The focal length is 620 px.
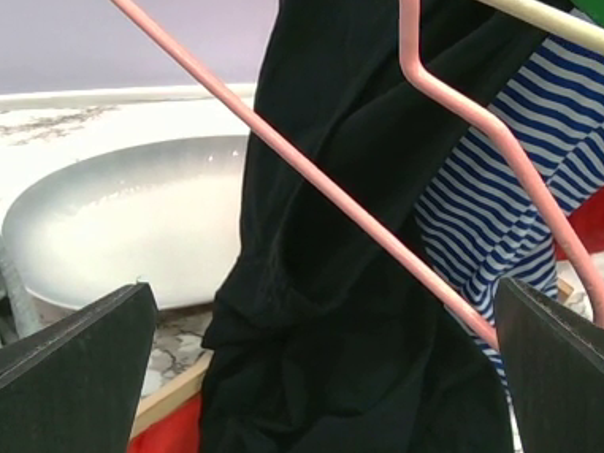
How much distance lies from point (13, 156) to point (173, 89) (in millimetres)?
200

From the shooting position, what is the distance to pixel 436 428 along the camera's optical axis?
15.98 inches

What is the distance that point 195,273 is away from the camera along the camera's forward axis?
531 millimetres

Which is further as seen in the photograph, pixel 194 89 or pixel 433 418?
pixel 194 89

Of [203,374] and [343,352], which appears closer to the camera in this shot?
[343,352]

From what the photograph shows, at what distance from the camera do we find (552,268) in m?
0.472

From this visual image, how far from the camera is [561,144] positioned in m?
0.335

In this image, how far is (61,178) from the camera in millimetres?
556

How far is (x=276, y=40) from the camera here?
365mm

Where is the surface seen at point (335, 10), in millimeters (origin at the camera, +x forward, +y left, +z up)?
(327, -18, 115)

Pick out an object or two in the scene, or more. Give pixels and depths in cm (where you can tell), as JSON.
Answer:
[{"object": "white basin", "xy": [138, 211], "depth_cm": 57.2}, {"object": "pink wire hanger", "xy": [233, 95]}]

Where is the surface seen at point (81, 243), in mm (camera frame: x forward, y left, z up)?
(537, 185, -14)

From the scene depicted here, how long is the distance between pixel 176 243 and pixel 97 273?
71 mm

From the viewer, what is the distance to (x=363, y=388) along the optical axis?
1.208 feet

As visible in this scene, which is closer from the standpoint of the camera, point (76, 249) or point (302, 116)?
point (302, 116)

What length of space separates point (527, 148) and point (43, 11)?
528mm

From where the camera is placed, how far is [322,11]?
33.6 centimetres

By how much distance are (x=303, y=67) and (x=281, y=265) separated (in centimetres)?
11.3
